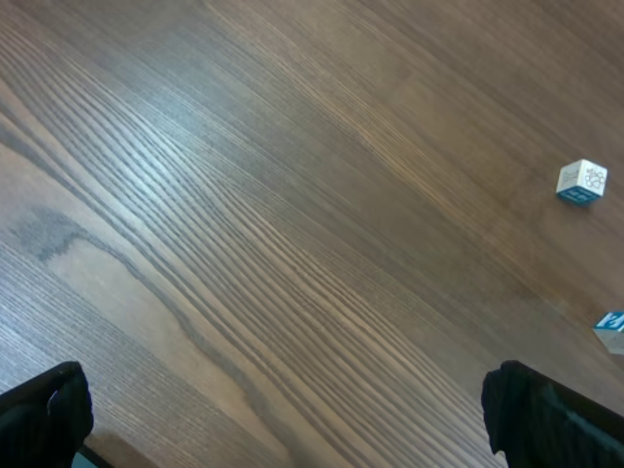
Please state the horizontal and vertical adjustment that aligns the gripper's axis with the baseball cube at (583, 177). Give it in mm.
right by 287 mm, down by 59 mm
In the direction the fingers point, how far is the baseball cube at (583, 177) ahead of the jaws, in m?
about 0.329 m
